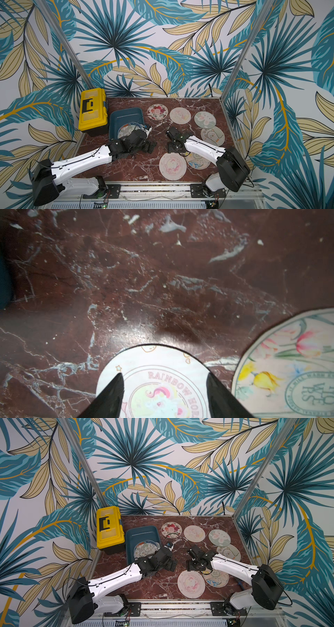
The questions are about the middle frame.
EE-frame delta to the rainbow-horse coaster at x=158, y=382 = left: 0.7 centimetres, down: 5.6 centimetres and forward: 3.5 centimetres
